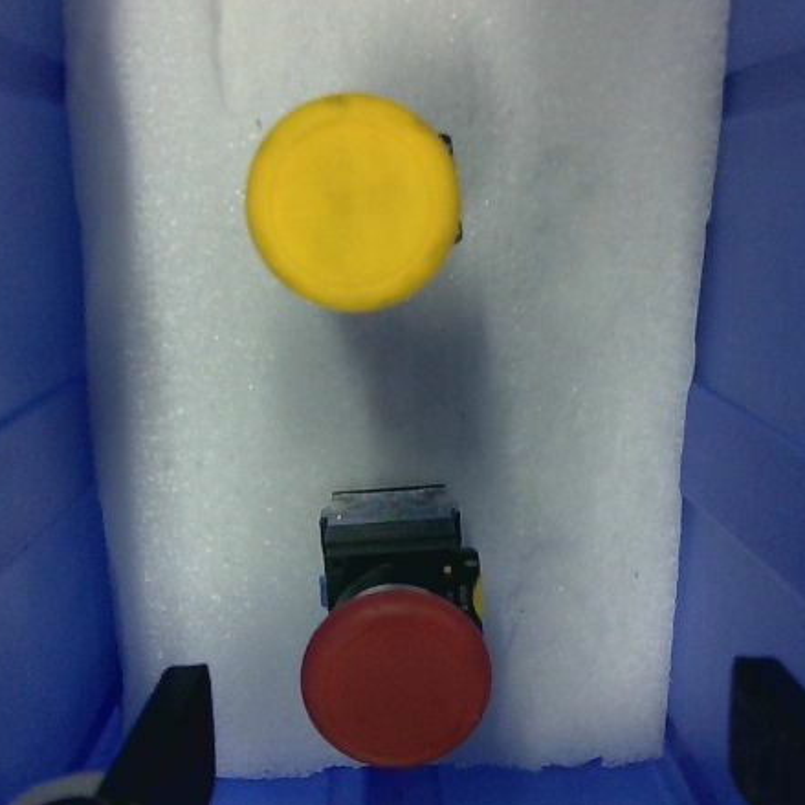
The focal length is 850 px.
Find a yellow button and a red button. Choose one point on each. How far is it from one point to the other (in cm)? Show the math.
Yellow button: pixel (351, 182), depth ~ 14.8 cm
Red button: pixel (396, 673), depth ~ 16.7 cm
Gap across the image ~ 9.3 cm
Depth gap = 16.7 - 14.8 = 1.9 cm
Total distance = sqrt(gap across the image**2 + depth gap**2) = sqrt(9.3**2 + 1.9**2) = 9.5 cm
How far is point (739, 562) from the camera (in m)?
0.21
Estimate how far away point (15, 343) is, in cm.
19.5
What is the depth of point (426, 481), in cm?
24.0
